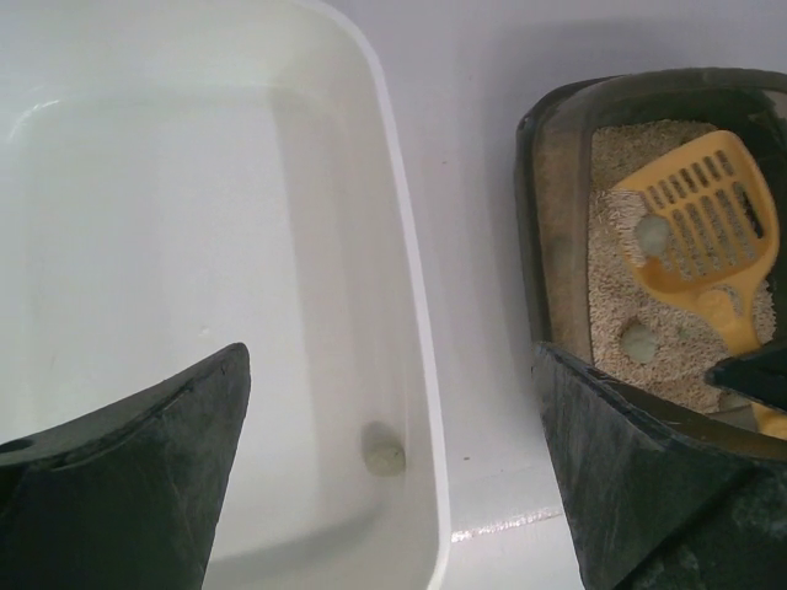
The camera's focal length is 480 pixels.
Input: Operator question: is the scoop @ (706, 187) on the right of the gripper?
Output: Yes
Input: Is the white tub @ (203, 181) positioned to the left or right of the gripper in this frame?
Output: left
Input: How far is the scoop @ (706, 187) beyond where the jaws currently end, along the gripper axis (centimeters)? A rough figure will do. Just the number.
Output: 20
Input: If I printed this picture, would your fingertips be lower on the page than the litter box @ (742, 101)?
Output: Yes
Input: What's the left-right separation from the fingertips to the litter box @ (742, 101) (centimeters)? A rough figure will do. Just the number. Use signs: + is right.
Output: 30
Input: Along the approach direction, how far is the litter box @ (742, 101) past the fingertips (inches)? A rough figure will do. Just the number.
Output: 12
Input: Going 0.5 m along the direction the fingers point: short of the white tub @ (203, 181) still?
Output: No
